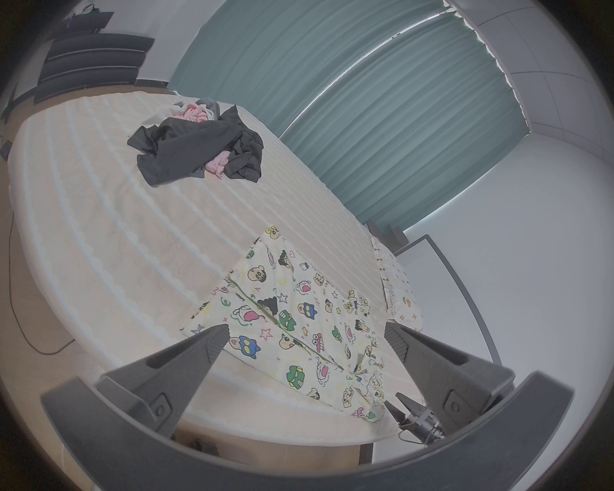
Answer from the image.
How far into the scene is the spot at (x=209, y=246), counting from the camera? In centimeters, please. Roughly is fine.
approx. 32 cm
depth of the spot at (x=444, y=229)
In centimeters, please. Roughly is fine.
approx. 131 cm
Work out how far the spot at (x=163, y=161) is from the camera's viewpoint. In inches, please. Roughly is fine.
approx. 11 in
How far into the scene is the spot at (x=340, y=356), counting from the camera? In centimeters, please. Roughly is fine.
approx. 39 cm
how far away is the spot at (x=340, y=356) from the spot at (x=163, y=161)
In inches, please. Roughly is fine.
approx. 25 in
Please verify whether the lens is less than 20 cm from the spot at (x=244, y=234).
no
